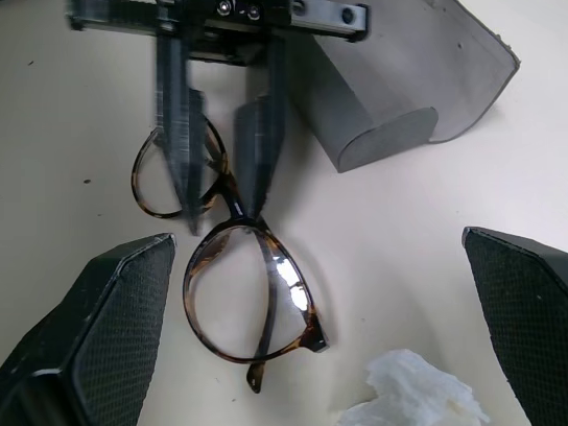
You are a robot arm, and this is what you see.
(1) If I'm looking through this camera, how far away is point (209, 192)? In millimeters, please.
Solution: approx. 173mm
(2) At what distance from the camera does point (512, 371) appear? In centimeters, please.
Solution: approx. 8.1cm
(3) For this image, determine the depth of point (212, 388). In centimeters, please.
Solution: approx. 14.4cm
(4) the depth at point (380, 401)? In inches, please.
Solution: approx. 5.7in
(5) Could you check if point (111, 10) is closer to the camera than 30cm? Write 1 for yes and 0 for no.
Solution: 1
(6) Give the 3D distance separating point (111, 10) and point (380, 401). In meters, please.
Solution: approx. 0.160m
